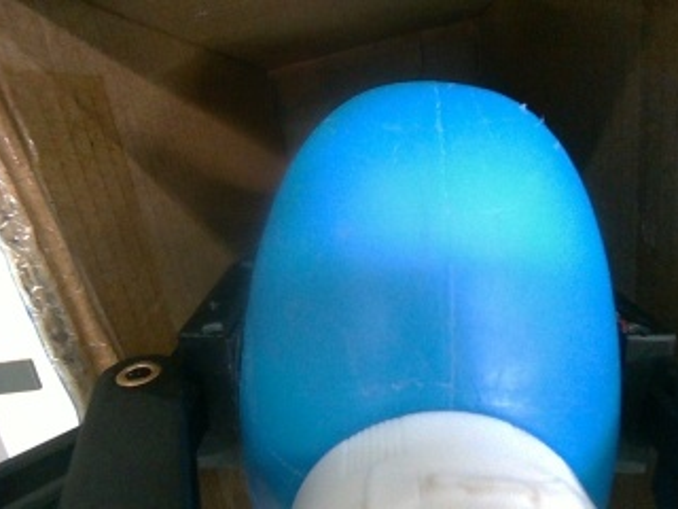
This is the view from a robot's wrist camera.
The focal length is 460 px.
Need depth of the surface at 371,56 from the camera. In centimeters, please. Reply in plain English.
The surface at 371,56 is at a depth of 20.6 centimeters.
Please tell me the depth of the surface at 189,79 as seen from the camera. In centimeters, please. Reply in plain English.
The surface at 189,79 is at a depth of 12.5 centimeters.
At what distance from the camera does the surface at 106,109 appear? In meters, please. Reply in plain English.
Looking through the camera, the surface at 106,109 is about 0.088 meters away.
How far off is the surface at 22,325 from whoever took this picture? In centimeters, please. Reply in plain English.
Along the camera's viewing axis, the surface at 22,325 is 28.6 centimeters out.
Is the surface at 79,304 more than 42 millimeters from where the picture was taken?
Yes.
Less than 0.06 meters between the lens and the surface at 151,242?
No.
